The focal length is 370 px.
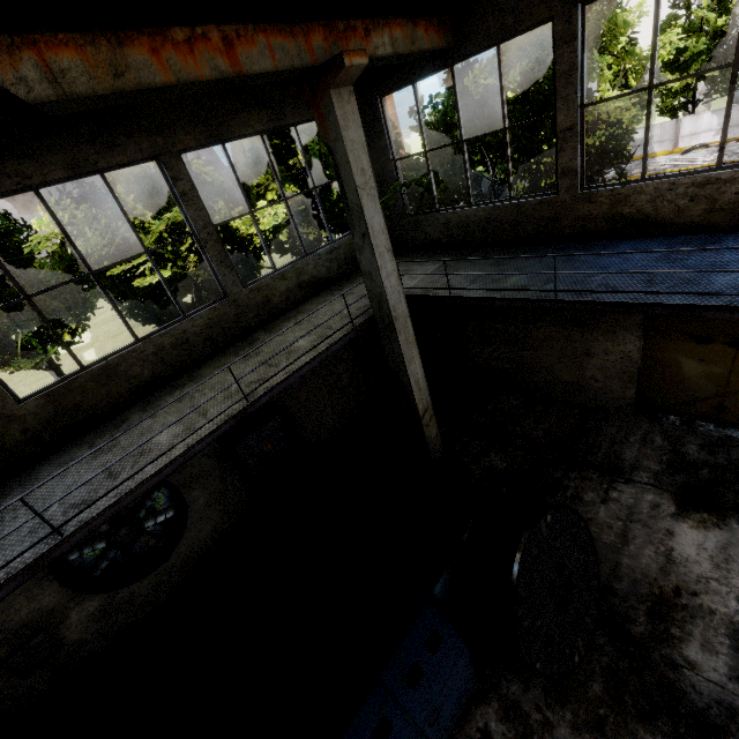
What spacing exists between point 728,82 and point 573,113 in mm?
25038

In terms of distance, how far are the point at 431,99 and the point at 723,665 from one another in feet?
39.0

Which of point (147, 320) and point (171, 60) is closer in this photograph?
point (171, 60)

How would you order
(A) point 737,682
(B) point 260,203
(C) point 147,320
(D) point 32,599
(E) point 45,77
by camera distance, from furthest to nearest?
(C) point 147,320, (B) point 260,203, (D) point 32,599, (A) point 737,682, (E) point 45,77

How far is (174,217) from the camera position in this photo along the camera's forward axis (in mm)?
11562

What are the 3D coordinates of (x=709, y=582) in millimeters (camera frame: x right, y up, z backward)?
(5047, -3162, -5484)

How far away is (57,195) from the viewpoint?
174ft

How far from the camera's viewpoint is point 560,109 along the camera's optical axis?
6.28 m

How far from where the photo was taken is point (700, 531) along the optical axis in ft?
20.0

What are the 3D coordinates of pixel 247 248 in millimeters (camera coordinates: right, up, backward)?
(-3900, 3863, -11828)

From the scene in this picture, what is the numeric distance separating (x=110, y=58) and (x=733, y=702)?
9686mm

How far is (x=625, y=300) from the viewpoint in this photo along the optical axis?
4.98 metres

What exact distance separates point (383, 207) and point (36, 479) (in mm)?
9035

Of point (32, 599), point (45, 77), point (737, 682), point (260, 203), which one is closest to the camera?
point (45, 77)

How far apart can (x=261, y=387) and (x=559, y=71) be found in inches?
277

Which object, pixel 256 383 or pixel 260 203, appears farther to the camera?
pixel 260 203

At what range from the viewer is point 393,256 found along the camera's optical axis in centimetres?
654

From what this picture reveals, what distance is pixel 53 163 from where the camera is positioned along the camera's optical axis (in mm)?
5402

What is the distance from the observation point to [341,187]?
19.7 ft

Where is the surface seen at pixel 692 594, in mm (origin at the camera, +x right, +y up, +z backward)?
(4739, -3298, -5426)

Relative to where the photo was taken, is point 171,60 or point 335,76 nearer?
point 171,60

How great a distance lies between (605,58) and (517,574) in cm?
1400

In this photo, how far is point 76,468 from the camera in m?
5.37
